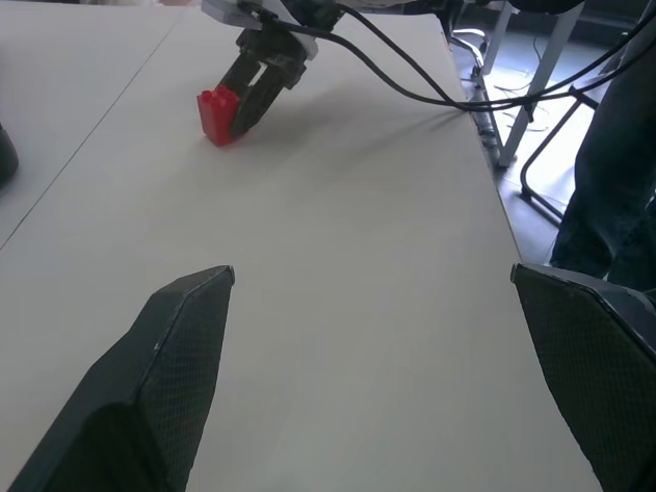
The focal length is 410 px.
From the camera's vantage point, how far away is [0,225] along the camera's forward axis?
1.030 ft

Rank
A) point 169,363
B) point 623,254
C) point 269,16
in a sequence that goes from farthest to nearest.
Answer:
point 623,254 > point 269,16 > point 169,363

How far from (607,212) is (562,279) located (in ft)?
3.250

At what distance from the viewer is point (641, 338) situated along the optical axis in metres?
0.063

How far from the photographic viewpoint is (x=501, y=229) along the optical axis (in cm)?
30.2

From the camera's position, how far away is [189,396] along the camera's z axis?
72mm

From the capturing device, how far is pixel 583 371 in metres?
0.074

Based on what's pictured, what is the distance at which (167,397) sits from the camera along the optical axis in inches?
2.52

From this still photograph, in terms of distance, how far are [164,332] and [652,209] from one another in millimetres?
1012

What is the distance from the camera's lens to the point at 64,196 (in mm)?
335

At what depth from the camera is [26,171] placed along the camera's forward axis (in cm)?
35.8

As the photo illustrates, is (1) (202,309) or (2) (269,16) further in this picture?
(2) (269,16)

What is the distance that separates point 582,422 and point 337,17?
374 mm

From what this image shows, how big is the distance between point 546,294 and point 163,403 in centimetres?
7.7

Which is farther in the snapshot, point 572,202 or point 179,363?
point 572,202

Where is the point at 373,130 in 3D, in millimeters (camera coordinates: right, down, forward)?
(43, -108, 383)

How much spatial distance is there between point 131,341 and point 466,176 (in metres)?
0.325

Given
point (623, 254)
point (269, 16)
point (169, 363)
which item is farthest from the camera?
point (623, 254)

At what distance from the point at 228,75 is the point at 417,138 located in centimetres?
17.8

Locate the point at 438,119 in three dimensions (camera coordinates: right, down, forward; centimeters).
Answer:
(10.8, -12.4, 40.0)

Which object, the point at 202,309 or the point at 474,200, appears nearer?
the point at 202,309

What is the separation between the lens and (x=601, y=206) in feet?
2.918

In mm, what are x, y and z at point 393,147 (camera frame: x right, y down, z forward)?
(59, -89, 369)
